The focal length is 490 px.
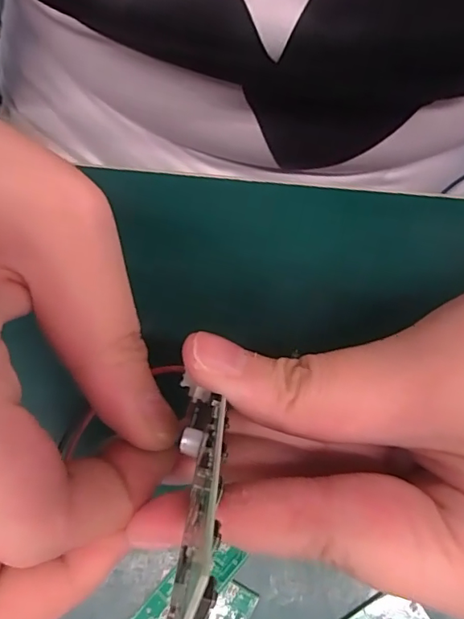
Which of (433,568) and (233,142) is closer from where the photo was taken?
(433,568)

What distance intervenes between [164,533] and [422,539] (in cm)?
4.9

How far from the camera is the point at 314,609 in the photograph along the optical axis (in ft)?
0.499

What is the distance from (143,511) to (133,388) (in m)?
0.026

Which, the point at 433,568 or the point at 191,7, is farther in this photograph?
the point at 191,7

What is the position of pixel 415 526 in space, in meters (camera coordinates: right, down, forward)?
(0.032, 0.038, 0.081)

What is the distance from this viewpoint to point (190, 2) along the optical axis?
18.7cm

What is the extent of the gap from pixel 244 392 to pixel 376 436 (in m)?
0.028

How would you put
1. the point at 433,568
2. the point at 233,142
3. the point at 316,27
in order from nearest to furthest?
the point at 433,568 → the point at 316,27 → the point at 233,142

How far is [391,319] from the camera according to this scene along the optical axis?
8.33 inches

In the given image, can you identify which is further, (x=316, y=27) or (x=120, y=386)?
(x=316, y=27)

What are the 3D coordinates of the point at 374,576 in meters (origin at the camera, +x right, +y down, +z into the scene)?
(0.026, 0.049, 0.083)

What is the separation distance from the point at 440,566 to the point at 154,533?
54 mm

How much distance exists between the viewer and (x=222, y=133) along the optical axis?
276 millimetres

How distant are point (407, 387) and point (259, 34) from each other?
0.146m

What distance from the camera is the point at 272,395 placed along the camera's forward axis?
10.1 cm

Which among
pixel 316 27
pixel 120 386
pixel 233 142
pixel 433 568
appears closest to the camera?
pixel 433 568

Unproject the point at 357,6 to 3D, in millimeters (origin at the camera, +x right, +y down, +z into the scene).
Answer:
(40, -94, 171)

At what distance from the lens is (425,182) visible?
0.321 metres

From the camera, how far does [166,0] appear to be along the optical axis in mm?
188

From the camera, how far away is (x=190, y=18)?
19.1cm

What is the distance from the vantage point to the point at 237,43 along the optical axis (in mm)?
193
